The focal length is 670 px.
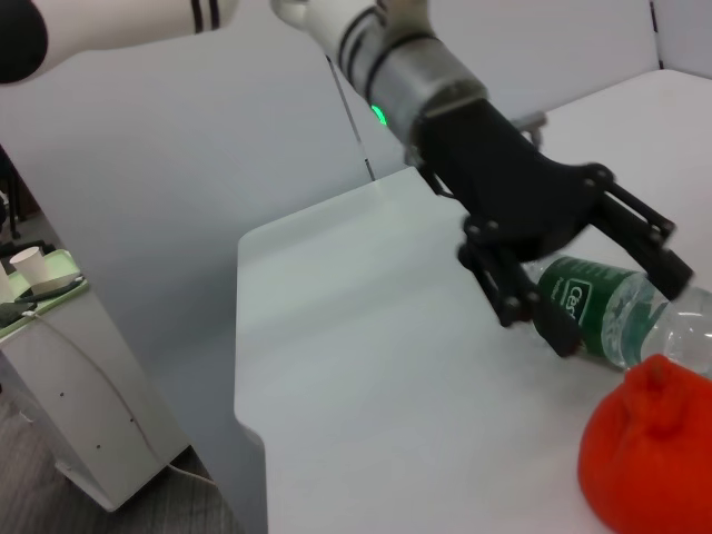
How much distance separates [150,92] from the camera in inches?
31.48

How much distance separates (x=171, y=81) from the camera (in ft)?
2.625

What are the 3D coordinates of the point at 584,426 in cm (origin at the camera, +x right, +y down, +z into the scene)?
(13.0, 9.3, 40.0)

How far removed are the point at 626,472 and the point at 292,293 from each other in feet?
1.388

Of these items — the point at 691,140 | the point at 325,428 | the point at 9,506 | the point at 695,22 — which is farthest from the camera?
the point at 9,506

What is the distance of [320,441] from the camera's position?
47.1cm

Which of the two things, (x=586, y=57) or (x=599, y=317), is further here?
(x=586, y=57)

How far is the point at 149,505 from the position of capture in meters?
1.744

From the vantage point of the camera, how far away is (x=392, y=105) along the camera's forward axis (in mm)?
426

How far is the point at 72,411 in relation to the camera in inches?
64.07

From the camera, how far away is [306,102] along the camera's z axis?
33.32 inches

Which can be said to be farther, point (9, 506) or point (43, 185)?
point (9, 506)

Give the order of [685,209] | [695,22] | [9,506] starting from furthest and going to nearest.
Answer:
[9,506], [695,22], [685,209]

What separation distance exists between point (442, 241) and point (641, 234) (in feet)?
1.030

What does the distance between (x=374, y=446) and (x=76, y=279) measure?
137.4cm

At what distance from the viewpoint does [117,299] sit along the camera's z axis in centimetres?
90.3

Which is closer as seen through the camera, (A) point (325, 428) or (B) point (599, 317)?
(B) point (599, 317)

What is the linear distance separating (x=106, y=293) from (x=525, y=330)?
1.987ft

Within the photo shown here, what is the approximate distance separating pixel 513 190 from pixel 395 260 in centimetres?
31.0

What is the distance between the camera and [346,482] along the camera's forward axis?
0.428 metres

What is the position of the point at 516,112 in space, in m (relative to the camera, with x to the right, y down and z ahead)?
(0.202, -0.206, 0.894)

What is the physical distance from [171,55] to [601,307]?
1.944 feet

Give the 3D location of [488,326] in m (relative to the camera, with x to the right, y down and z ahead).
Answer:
(0.097, 0.045, 0.520)
